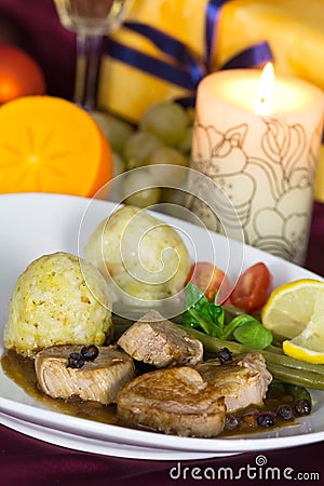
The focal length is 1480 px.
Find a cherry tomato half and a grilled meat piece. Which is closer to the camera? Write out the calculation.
Cherry tomato half: at (253, 288), depth ≈ 81.8 cm
Grilled meat piece: at (173, 403), depth ≈ 69.9 cm
Comparison: 69.9 < 81.8
Closer: grilled meat piece
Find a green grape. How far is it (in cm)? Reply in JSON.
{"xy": [165, 122], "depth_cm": 98.2}
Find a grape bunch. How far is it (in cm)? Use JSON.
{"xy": [150, 151], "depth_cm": 95.4}
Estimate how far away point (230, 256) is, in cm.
82.7
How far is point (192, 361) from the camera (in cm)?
73.7
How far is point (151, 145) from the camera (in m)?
0.957
